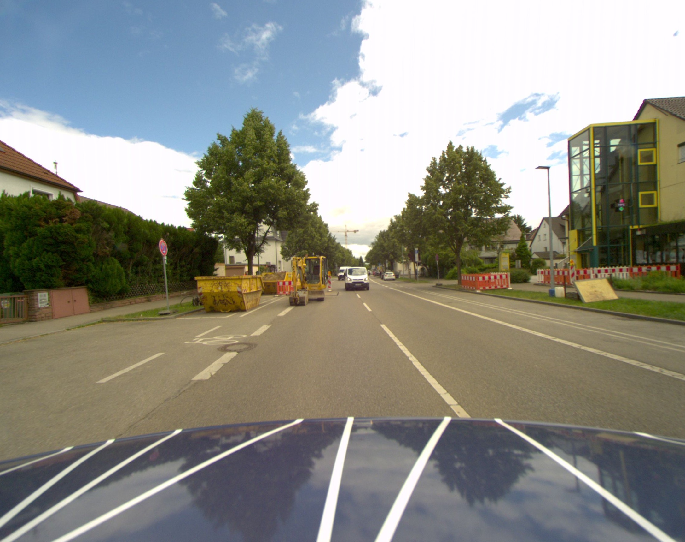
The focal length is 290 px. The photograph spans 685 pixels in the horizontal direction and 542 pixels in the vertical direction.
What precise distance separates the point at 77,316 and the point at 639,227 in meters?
31.0

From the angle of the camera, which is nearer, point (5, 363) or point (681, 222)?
point (5, 363)

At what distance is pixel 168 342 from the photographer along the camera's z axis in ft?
24.6

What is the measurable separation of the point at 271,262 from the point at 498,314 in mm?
42325

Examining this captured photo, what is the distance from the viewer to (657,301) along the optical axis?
10.6 metres

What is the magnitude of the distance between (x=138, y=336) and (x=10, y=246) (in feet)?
22.2

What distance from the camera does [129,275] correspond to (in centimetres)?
1450

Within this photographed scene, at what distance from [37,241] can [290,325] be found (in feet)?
31.5

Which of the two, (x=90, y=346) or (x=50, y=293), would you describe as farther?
(x=50, y=293)

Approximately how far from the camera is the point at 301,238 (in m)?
47.0

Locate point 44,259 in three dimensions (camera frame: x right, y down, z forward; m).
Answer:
(-10.52, -0.38, 10.51)

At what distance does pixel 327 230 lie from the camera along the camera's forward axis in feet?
195

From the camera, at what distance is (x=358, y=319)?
9.85 metres

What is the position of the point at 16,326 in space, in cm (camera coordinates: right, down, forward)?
(-1105, 189, 1009)

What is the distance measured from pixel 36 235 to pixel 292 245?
37.0 meters

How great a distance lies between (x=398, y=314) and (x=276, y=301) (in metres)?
8.52

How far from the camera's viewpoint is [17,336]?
8.54 meters

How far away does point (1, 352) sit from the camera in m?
7.03

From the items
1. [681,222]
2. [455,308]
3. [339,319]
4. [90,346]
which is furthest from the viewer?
[681,222]

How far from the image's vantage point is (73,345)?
756cm

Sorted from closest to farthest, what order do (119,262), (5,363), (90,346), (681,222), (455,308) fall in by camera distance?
(5,363) → (90,346) → (455,308) → (119,262) → (681,222)

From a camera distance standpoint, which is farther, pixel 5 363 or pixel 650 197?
pixel 650 197

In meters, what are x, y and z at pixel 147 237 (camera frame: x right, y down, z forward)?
(-9.84, -1.69, 14.87)
